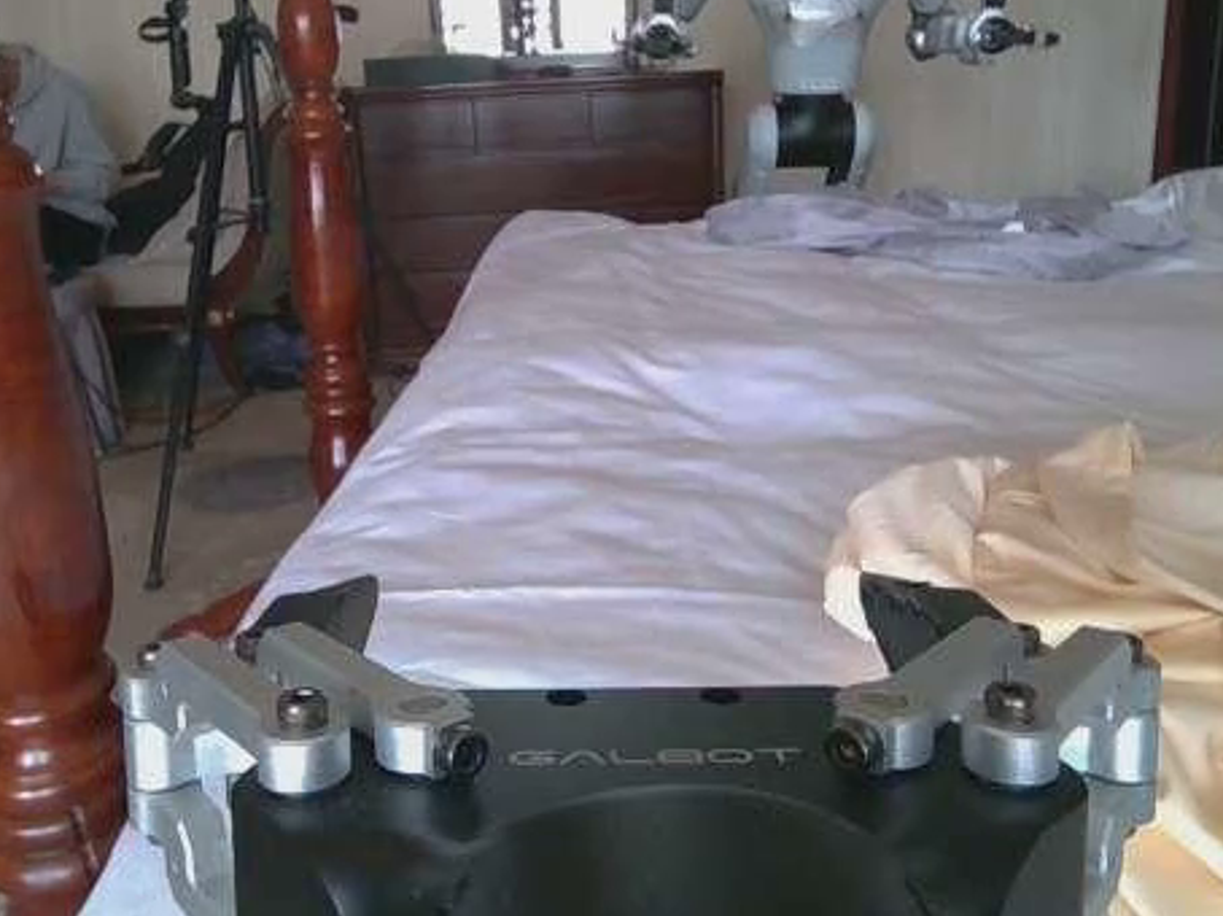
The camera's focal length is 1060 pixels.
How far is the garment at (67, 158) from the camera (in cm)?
296.9
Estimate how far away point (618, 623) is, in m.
0.467
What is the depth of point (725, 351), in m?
0.889
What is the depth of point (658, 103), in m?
3.265
